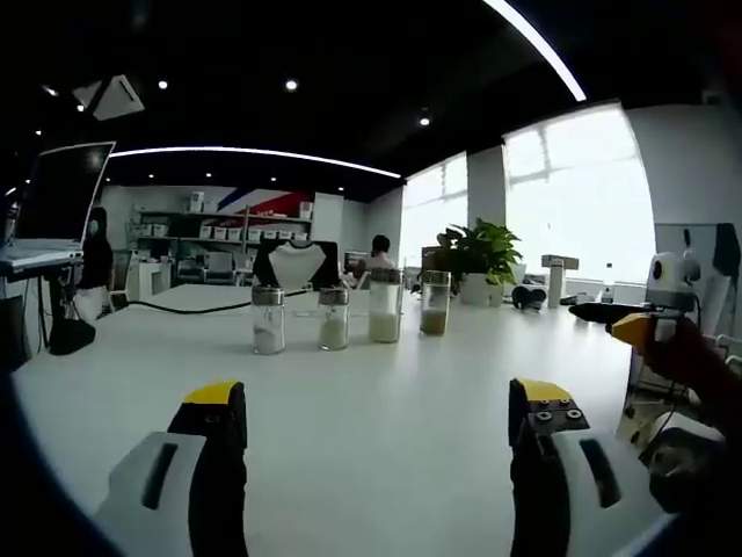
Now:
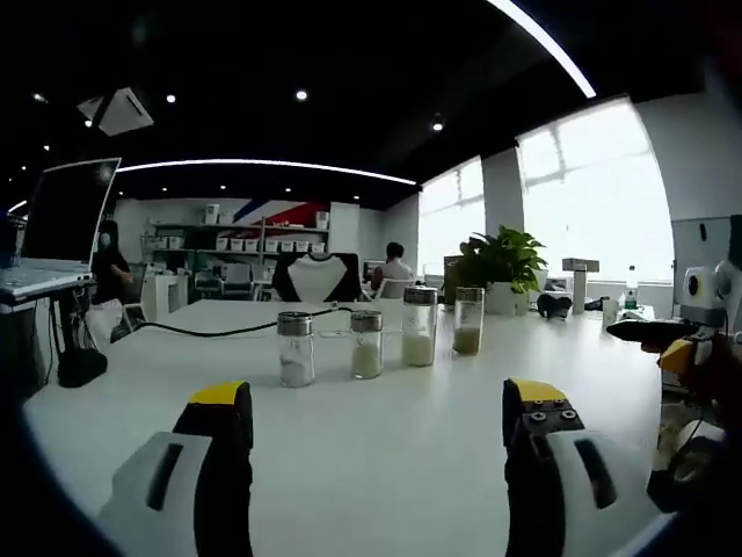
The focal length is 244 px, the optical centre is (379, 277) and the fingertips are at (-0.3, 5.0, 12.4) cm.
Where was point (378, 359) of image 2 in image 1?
[344, 332]
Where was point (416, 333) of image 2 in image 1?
[384, 312]
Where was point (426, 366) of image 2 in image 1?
[391, 342]
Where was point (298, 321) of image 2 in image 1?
[271, 291]
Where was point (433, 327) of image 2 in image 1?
[399, 306]
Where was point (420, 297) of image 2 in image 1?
[386, 276]
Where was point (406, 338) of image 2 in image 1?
[373, 316]
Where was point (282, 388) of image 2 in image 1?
[254, 355]
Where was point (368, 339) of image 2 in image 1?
[335, 314]
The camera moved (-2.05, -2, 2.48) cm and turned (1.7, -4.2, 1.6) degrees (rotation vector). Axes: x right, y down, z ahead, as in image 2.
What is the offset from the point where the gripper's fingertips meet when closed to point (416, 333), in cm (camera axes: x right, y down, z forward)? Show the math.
Match in image 1: (384, 312)
Lens distortion: too large to triangulate
Depth by eye ≈ 35.6 cm
Right of the camera ≈ 5.6 cm
Down from the camera ≈ 8.3 cm
From the fingertips = (right, down, depth) − fingertips = (5.6, 8.3, 35.6) − (-0.3, 5.0, 12.4) = (5.9, 3.3, 23.2) cm
Between the fingers? no
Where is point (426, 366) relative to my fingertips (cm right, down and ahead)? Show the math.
Match in image 1: (391, 342)
Lens distortion: too large to triangulate
Depth by eye ≈ 36.0 cm
Right of the camera ≈ 7.3 cm
Down from the camera ≈ 13.8 cm
From the fingertips = (right, down, depth) − fingertips = (7.3, 13.8, 36.0) − (-0.3, 5.0, 12.4) = (7.6, 8.8, 23.6) cm
Between the fingers? no
